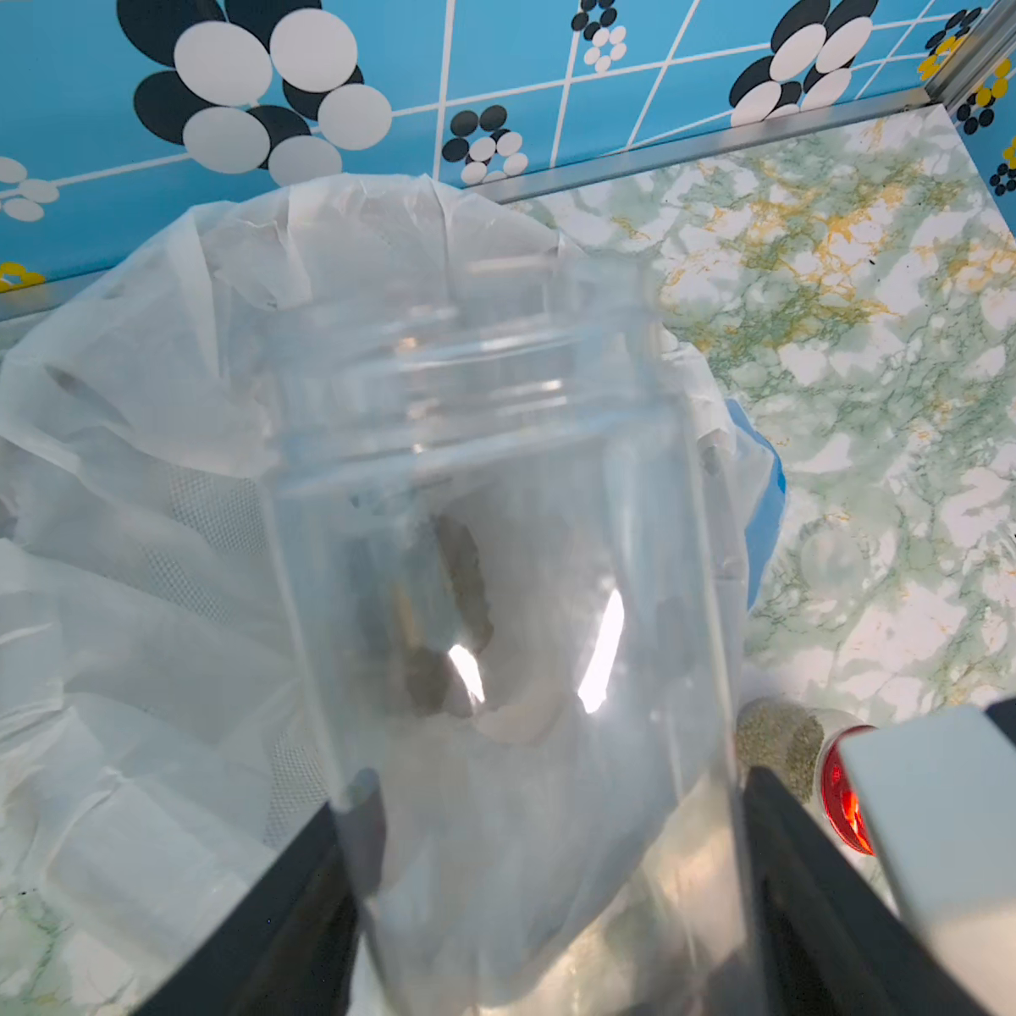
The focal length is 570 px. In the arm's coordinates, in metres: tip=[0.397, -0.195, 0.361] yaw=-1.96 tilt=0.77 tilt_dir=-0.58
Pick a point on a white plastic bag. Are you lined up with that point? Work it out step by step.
White plastic bag: pixel (106, 629)
Where the gripper would land if lowered straight down: (463, 689)
Offset right in the picture ≈ -0.117 m
Offset up in the picture ≈ 0.029 m
Picture right, in the arm's axes = (cos(yaw), sin(yaw)) = (cos(-1.96), sin(-1.96)) = (-0.379, -0.925)
Picture up, in the arm's axes = (-sin(yaw), cos(yaw)) = (0.925, -0.379)
Move = offset right × picture right + offset up × picture up = -0.117 × (-0.379, -0.925) + 0.029 × (0.925, -0.379) = (0.071, 0.097) m
New position = tip + move = (0.397, -0.195) + (0.071, 0.097) = (0.468, -0.098) m
Distance to move = √(0.071² + 0.097²) = 0.120 m
Lined up (within 0.02 m)? 0.120 ≥ 0.02, so no
